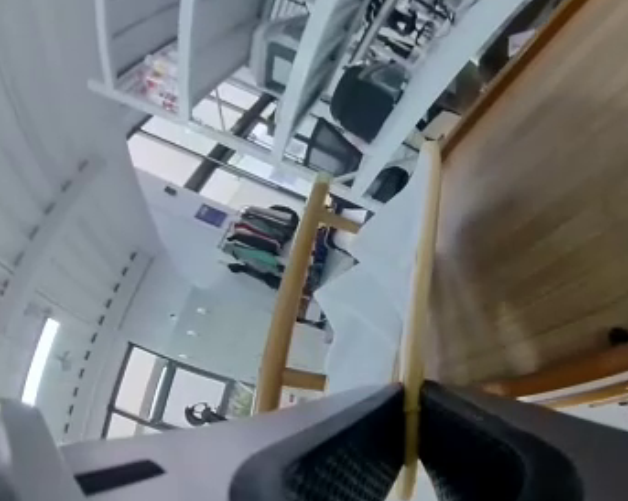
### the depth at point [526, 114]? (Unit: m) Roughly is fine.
0.18 metres

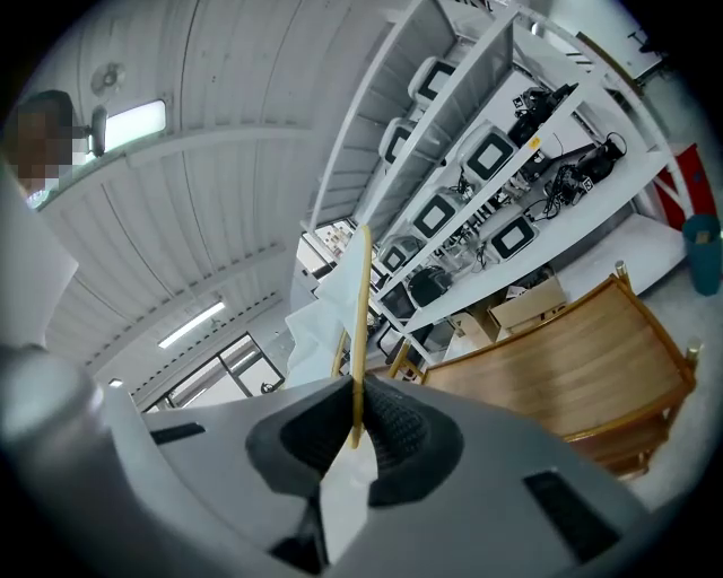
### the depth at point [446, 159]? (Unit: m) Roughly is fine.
1.03 metres

